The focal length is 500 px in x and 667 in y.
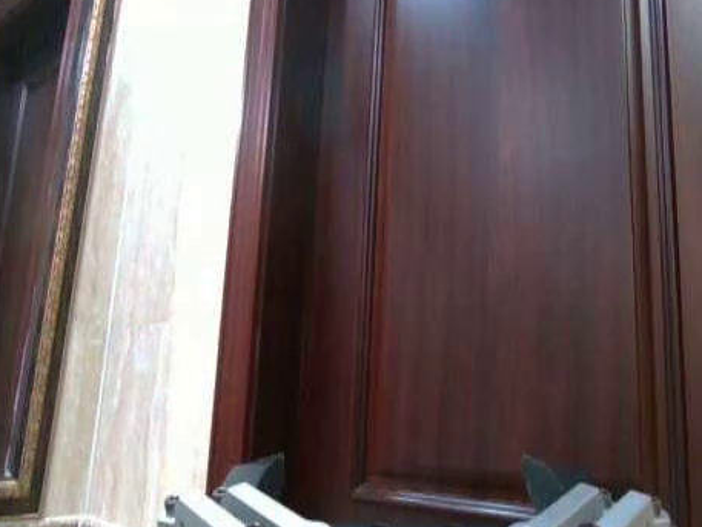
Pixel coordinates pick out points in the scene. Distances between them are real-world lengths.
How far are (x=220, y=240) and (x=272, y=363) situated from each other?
21.0 centimetres

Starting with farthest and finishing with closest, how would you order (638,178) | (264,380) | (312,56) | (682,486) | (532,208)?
1. (312,56)
2. (264,380)
3. (532,208)
4. (638,178)
5. (682,486)

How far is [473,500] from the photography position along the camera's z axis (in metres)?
0.619

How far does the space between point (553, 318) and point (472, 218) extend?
161 millimetres

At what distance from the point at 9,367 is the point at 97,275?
63.9cm

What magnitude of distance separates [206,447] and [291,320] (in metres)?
0.206

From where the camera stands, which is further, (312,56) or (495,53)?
(312,56)

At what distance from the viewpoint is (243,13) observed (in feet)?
3.208

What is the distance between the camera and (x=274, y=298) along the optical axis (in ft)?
2.662

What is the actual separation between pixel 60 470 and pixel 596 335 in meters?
0.967

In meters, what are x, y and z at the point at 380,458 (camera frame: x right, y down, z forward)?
(0.043, 0.215, 0.723)

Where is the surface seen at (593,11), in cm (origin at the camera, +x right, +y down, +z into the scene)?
(32.0, -24.8, 65.4)

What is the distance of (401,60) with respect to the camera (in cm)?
84.8

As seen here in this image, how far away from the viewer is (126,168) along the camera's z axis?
115.0 centimetres

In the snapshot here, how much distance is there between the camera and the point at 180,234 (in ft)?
3.212

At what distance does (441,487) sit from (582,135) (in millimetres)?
390

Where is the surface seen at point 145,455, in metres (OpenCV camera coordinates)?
(-0.373, 0.262, 0.911)

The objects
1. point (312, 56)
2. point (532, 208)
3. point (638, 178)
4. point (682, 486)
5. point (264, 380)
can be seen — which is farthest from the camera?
point (312, 56)

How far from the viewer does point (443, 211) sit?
29.14 inches

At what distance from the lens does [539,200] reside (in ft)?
2.131

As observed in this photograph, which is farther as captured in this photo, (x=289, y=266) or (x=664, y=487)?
(x=289, y=266)

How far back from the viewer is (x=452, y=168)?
0.745 m

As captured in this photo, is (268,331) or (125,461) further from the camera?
(125,461)
